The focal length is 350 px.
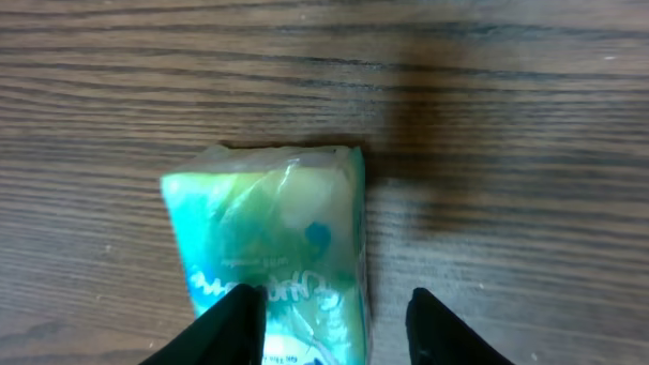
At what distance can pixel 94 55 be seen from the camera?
4.51 inches

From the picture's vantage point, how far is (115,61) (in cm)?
11.4

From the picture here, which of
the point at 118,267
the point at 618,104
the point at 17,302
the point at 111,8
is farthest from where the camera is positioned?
the point at 17,302

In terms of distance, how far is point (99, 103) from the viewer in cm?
12.1

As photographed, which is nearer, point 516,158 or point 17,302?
point 516,158

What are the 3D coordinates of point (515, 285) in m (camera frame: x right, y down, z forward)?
(0.061, 0.033, 0.108)

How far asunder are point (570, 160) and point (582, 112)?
0.01 meters

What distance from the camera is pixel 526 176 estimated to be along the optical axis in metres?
0.10

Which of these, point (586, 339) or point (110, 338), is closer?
point (586, 339)

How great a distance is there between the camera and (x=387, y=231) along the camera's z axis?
112mm

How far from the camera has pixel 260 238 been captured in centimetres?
9.0

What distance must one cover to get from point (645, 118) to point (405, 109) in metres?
0.06

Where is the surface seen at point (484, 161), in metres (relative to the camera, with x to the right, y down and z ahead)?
(0.045, -0.006, 0.098)

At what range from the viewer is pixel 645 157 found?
8.8cm

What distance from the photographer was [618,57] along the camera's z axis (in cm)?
8.2

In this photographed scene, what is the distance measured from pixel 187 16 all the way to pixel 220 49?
0.043ft

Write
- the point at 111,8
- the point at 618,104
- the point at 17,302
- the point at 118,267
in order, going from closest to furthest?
the point at 618,104
the point at 111,8
the point at 118,267
the point at 17,302

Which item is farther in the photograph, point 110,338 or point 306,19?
point 110,338

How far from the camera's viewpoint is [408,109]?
0.10 m

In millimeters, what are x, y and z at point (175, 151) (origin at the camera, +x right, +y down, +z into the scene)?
(-51, -11, 120)

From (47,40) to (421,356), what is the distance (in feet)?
0.49

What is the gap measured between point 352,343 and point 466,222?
0.160ft
